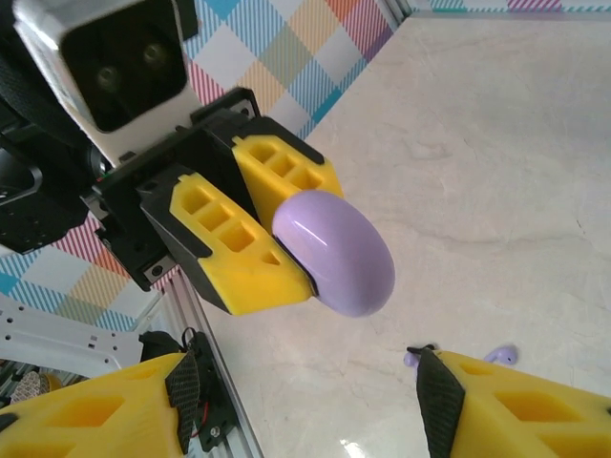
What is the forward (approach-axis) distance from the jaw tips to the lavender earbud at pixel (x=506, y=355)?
~20 centimeters.
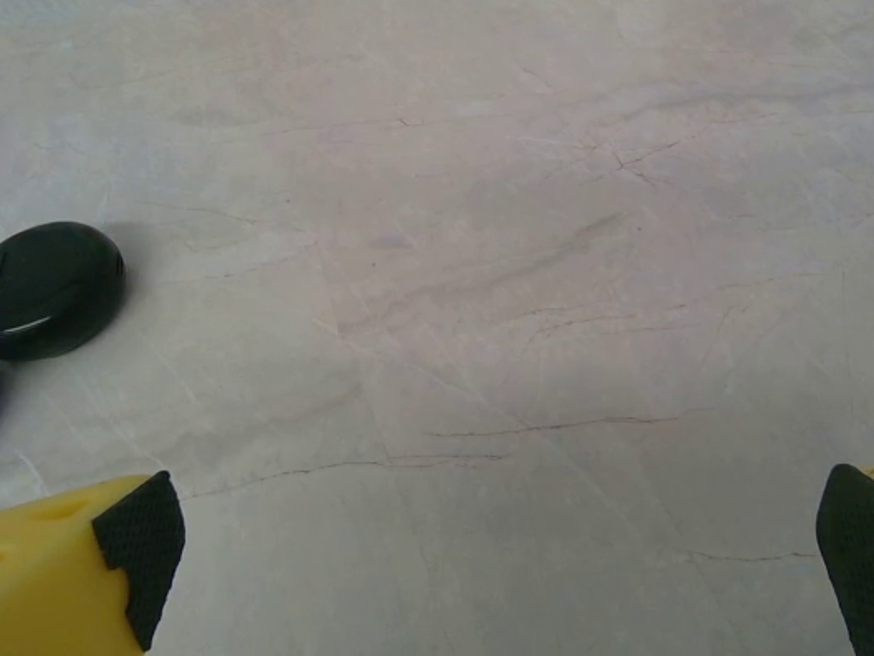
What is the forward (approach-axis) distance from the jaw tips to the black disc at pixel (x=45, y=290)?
~11 centimeters.
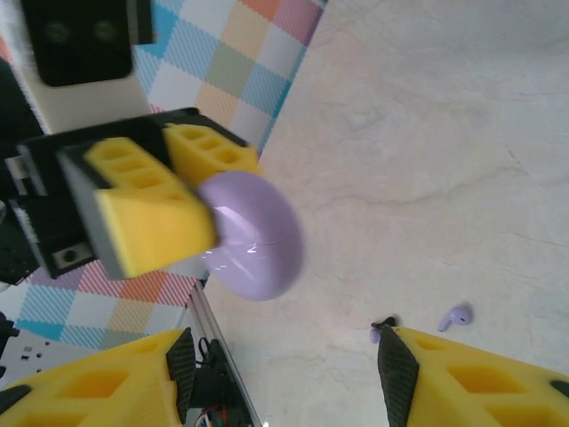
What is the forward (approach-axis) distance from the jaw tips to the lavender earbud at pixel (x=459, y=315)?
~17 centimeters.
